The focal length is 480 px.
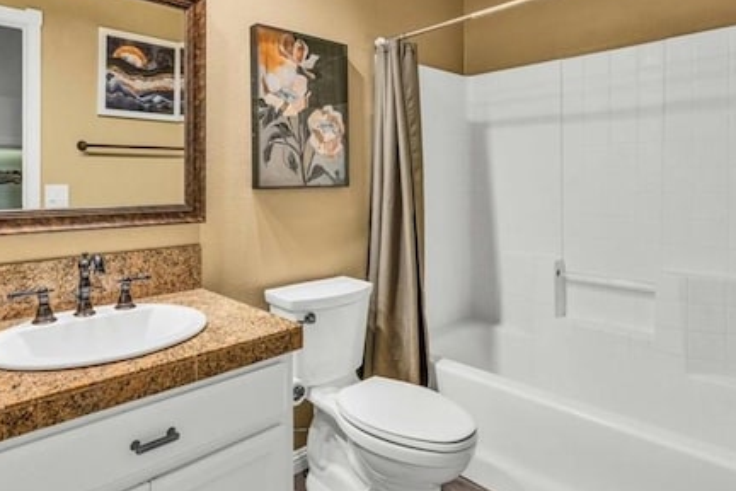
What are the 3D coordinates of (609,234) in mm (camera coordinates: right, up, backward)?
(1109, 65, -2429)

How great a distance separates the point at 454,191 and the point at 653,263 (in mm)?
954

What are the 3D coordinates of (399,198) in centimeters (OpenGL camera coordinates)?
(13, 21, -210)

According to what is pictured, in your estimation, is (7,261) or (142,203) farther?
(142,203)

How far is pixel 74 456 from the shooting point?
33.5 inches

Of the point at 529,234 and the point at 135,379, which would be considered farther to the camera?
the point at 529,234

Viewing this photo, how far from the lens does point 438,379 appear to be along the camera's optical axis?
218 centimetres

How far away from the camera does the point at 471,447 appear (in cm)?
155

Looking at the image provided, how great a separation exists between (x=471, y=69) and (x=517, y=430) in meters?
1.93

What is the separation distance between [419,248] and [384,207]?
0.91 feet

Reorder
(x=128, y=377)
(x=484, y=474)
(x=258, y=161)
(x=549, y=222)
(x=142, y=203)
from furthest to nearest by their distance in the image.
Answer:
(x=549, y=222) > (x=484, y=474) > (x=258, y=161) > (x=142, y=203) > (x=128, y=377)

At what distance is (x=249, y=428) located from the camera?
115 centimetres

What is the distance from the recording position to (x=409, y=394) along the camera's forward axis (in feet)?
5.87

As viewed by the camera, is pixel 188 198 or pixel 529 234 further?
pixel 529 234

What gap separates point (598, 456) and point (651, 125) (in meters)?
1.41

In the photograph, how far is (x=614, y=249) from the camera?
2424mm

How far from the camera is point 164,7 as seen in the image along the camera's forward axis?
1456 millimetres

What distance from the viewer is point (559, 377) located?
8.46 ft

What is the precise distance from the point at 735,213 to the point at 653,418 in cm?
92

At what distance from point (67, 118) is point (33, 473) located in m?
0.95

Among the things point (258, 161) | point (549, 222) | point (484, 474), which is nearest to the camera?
point (258, 161)

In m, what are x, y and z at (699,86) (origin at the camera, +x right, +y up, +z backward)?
(1.36, 0.67, -2.15)

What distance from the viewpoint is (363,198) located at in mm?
2255
